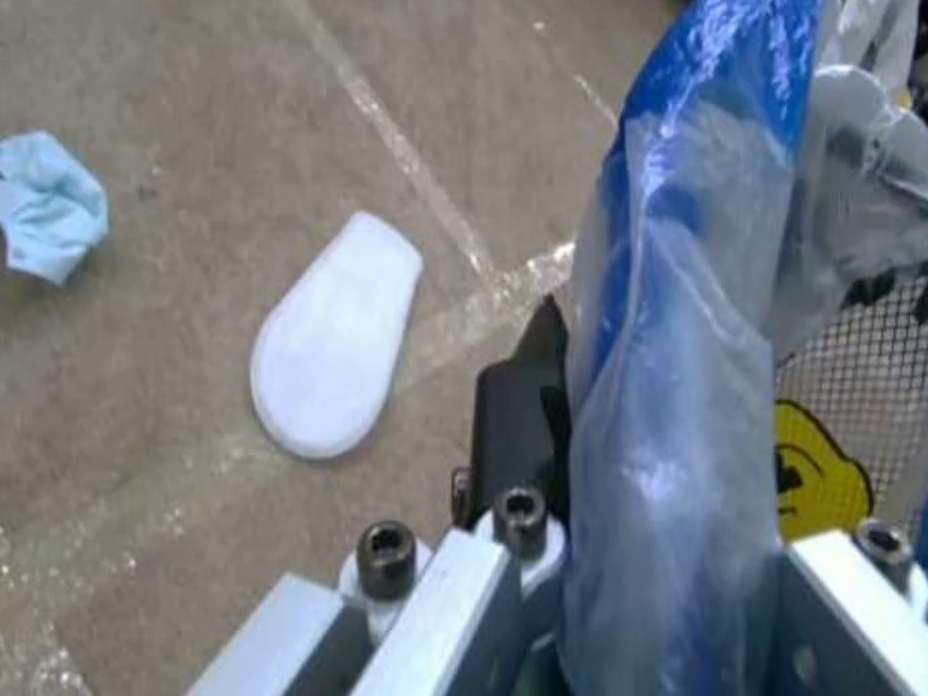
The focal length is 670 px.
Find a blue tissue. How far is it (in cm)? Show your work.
Pixel: (39, 204)
Endpoints: (3, 238), (77, 159)
Span in the image = √((77 − 3)² + (238 − 159)²) = 108 px
Actual span ≈ 8.0 cm
Distance from the camera = focal length × actual span ÷ span in the image = 670 × 8.0 ÷ 108 = 49.6 cm
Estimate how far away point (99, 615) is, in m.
0.396
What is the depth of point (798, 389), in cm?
20.4
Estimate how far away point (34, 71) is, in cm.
57.5
